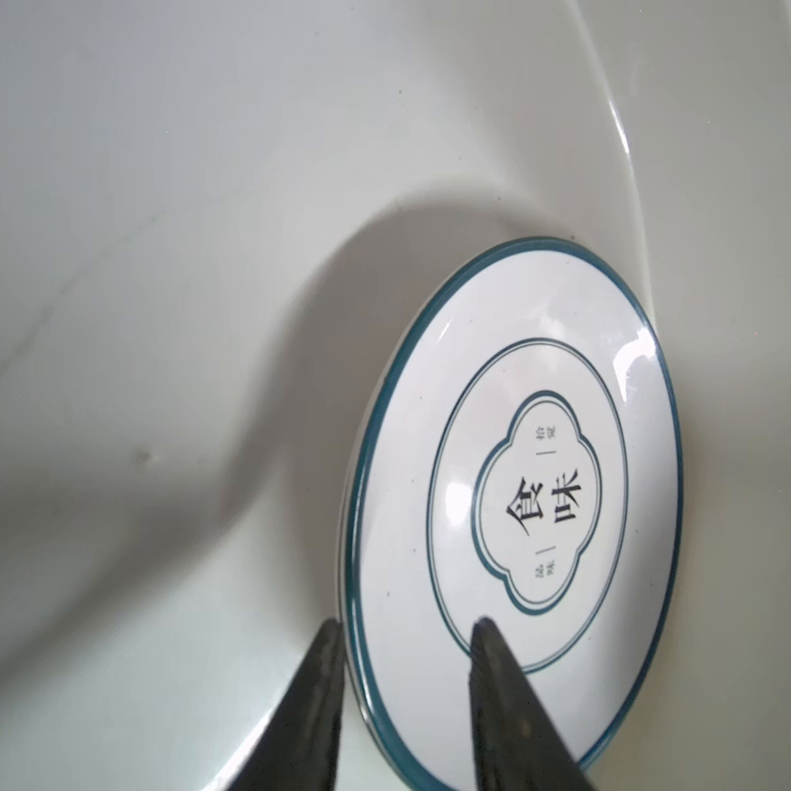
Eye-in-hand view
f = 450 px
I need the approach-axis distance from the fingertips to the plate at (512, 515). Estimated 62 mm.
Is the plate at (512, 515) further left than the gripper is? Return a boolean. false
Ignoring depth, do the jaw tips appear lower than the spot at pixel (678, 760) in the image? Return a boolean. False.
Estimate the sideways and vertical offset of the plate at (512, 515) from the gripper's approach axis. Move the gripper 40 mm right and 23 mm down.
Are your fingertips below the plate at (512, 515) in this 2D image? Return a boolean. True.
